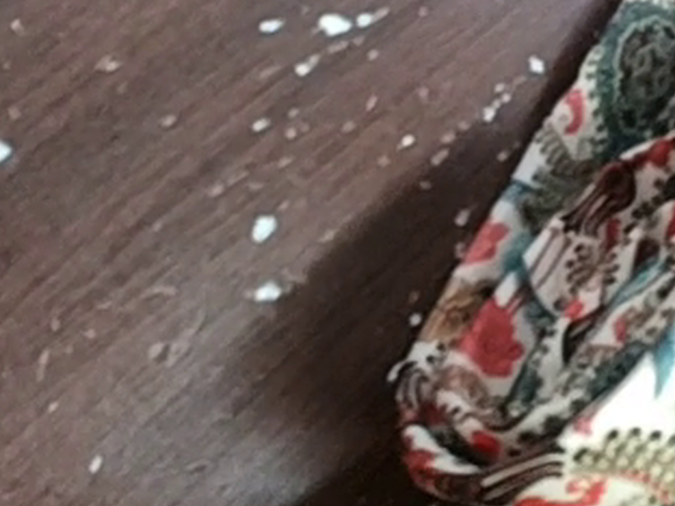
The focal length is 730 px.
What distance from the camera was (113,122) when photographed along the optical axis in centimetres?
10.6

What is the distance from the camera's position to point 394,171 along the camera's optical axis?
0.12 meters

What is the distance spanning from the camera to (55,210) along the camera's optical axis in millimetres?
100

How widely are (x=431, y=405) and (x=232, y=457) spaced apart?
0.098 ft

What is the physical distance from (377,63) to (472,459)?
0.242ft

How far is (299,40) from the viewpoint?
12.2cm

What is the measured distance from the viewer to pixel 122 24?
110mm

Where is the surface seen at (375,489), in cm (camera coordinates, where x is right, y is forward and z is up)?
(0.5, 10.8, -3.6)

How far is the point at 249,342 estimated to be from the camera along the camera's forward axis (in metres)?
0.11

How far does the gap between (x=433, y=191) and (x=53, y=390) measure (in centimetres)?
7.0

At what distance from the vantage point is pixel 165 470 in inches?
3.86

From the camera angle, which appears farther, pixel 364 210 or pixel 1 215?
pixel 364 210

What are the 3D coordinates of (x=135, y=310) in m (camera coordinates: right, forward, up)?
(-0.029, 0.102, -0.008)

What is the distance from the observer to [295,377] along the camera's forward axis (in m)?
0.11

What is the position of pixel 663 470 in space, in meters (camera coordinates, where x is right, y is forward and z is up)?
(0.032, 0.066, -0.023)

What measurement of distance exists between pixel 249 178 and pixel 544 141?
0.06 metres

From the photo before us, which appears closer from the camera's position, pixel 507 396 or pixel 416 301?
pixel 507 396

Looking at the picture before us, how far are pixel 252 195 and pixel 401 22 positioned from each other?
0.151ft

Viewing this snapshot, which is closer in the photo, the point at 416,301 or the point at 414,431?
the point at 414,431

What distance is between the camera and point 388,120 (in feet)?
0.41

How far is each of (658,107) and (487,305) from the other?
0.223ft
